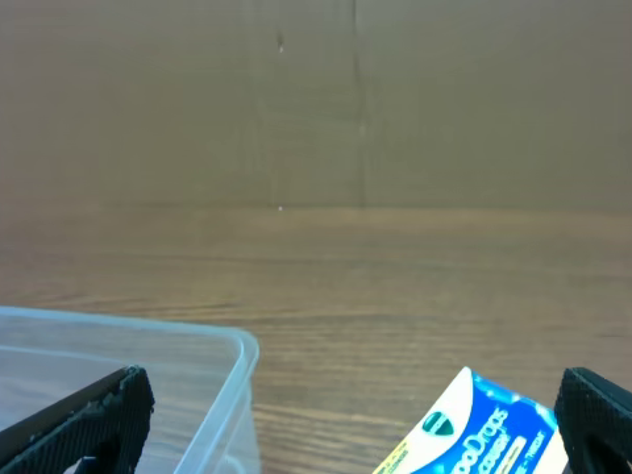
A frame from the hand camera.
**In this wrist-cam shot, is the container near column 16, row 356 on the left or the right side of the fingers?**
The container near column 16, row 356? left.

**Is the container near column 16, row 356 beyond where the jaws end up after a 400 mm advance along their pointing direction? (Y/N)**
N

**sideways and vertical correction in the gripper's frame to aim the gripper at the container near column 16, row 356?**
Move 230 mm to the left and 127 mm down.

